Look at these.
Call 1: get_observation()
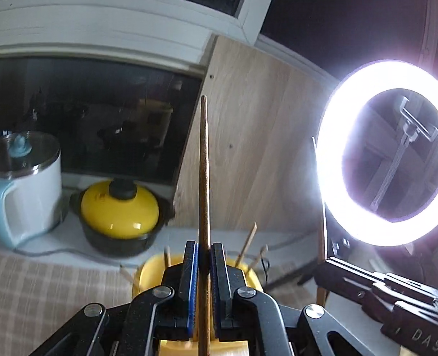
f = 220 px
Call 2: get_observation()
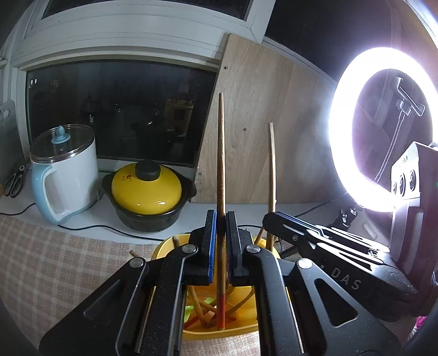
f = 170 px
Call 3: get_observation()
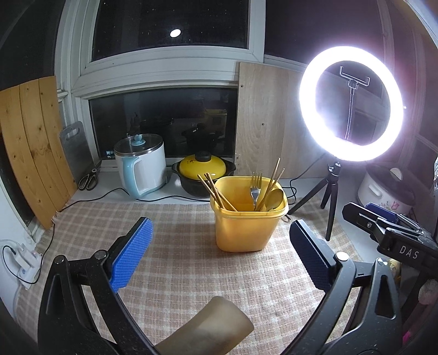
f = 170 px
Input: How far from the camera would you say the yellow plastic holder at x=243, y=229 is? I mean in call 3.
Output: Roughly 0.292 m.
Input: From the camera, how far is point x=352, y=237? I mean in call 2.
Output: Roughly 0.112 m.
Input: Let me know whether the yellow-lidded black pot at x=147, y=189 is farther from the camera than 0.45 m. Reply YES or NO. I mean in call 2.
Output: NO.
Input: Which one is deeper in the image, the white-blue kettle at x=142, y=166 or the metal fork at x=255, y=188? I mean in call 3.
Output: The white-blue kettle.
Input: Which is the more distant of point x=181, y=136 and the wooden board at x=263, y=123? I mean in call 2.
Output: Point x=181, y=136.
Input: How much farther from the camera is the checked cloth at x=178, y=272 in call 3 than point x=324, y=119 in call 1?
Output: 0.051 m.
